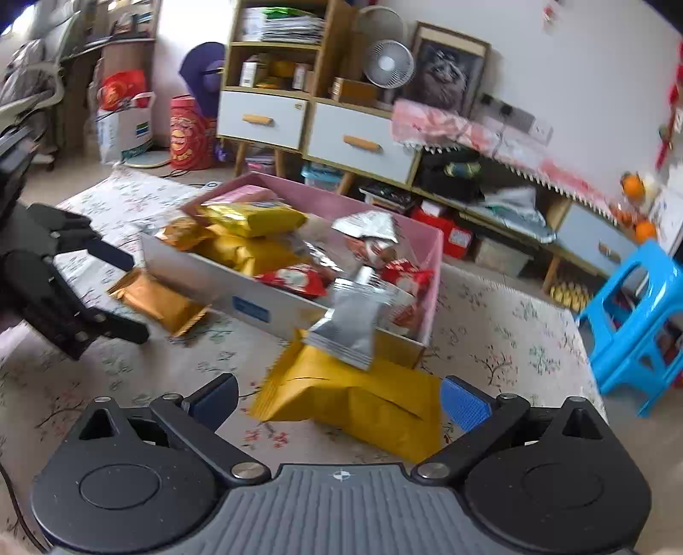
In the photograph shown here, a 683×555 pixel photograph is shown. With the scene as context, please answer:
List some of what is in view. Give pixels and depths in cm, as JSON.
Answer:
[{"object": "silver packet", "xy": [350, 329], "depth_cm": 17.9}, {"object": "yellow packet", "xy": [363, 406], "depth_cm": 16.7}]

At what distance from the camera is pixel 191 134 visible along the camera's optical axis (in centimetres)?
113.3

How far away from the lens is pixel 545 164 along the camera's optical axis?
32.53 inches

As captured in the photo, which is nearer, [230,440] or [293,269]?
[230,440]

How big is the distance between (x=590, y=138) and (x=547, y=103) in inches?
8.94

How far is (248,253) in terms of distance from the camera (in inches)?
9.34

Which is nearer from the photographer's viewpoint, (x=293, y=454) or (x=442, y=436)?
(x=293, y=454)

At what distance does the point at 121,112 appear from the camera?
1.048 metres

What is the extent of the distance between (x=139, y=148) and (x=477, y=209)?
164.1 cm

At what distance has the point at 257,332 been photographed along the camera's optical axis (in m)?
0.236

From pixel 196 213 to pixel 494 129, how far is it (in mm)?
1002

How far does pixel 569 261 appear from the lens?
0.919m

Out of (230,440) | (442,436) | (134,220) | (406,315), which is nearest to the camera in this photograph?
(230,440)

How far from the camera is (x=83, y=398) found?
6.16 inches

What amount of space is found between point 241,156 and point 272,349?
1.158 metres

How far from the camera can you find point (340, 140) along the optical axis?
0.960 metres

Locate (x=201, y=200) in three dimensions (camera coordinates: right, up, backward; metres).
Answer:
(-0.148, 0.107, -0.297)

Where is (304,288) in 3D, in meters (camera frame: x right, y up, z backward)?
(-0.027, 0.009, -0.216)
